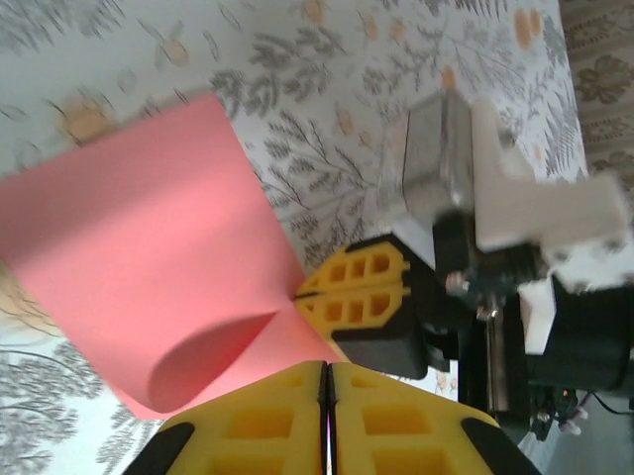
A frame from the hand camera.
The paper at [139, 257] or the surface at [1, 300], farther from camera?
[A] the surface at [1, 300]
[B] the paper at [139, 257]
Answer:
B
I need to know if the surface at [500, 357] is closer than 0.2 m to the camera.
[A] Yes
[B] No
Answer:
A
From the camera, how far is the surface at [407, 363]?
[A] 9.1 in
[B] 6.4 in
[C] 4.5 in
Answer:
B
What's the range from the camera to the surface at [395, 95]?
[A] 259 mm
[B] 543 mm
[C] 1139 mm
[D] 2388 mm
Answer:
A
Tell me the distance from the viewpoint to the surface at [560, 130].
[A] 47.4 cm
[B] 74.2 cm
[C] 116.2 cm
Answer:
A
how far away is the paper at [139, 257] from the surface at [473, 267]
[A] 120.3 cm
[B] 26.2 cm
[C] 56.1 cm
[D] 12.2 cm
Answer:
D
